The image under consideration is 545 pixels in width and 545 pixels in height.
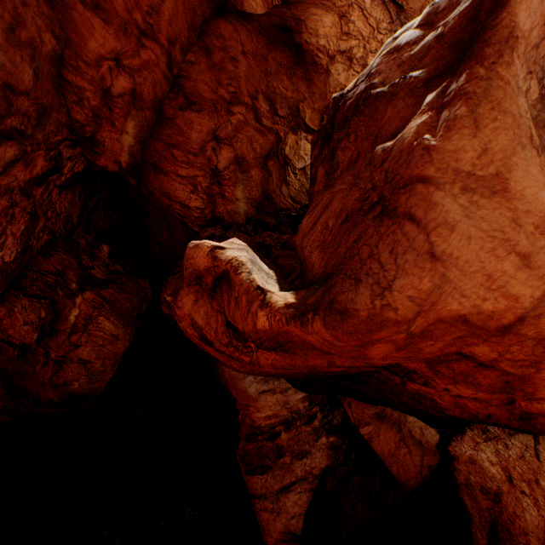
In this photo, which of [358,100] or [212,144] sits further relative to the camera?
[212,144]

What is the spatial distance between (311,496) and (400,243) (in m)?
11.2

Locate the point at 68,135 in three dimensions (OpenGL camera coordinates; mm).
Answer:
(-8782, 5886, -11734)

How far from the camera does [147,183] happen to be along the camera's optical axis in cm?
1424

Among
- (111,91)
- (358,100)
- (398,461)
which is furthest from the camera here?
(111,91)

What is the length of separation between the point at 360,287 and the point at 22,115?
42.5 ft

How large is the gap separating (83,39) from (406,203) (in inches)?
548

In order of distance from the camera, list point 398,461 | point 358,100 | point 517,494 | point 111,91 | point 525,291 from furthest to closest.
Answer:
point 111,91 > point 398,461 > point 517,494 > point 358,100 > point 525,291

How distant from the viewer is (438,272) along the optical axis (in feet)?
11.0

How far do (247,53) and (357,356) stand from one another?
43.9ft

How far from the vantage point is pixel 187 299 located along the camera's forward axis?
7.02m

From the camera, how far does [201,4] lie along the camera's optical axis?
11.4 metres

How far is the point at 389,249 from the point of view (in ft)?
12.2

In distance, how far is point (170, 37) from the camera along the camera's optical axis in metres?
11.4

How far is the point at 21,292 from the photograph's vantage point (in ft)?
39.3

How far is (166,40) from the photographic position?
1134 cm

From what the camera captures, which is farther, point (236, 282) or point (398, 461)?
point (398, 461)

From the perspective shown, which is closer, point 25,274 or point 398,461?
point 398,461

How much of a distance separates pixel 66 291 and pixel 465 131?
15409 millimetres

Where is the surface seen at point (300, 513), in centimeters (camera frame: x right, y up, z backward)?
(102, -884, -1001)

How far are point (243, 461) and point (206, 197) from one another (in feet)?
38.3

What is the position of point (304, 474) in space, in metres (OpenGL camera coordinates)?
(1.26, -8.00, -10.78)

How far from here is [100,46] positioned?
10648 mm
